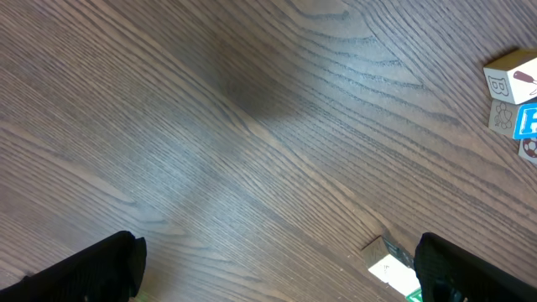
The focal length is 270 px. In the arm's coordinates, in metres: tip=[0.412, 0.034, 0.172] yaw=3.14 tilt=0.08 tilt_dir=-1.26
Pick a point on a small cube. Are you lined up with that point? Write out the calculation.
Small cube: pixel (512, 71)
Going straight down, the gripper lands at: (273, 117)
Gap right in the picture ≈ 0.182 m
Gap up in the picture ≈ 0.048 m
Picture right, in the arm's axes = (cos(yaw), sin(yaw)) = (cos(3.14), sin(3.14)) = (-1.000, 0.002)
Picture up, in the arm's axes = (-sin(yaw), cos(yaw)) = (-0.002, -1.000)
Move = gap right × picture right + gap up × picture up = 0.182 × (-1.000, 0.002) + 0.048 × (-0.002, -1.000) = (-0.182, -0.048) m
Goal = tip + move = (0.412, 0.034) + (-0.182, -0.048) = (0.230, -0.014) m
Length of the move = √((-0.182)² + (-0.048)²) = 0.188 m
Lined up (within 0.02 m)? 0.188 ≥ 0.02, so no
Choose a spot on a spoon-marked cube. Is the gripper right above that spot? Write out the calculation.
Spoon-marked cube: pixel (513, 117)
Going straight down, the gripper lands at: (273, 117)
Gap right in the picture ≈ 0.197 m
Gap up in the picture ≈ 0.011 m
Picture right, in the arm's axes = (cos(yaw), sin(yaw)) = (cos(3.14), sin(3.14)) = (-1.000, 0.002)
Picture up, in the arm's axes = (-sin(yaw), cos(yaw)) = (-0.002, -1.000)
Move = gap right × picture right + gap up × picture up = 0.197 × (-1.000, 0.002) + 0.011 × (-0.002, -1.000) = (-0.197, -0.011) m
Goal = tip + move = (0.412, 0.034) + (-0.197, -0.011) = (0.215, 0.023) m
Length of the move = √((-0.197)² + (-0.011)²) = 0.197 m
Lined up (within 0.02 m)? 0.197 ≥ 0.02, so no
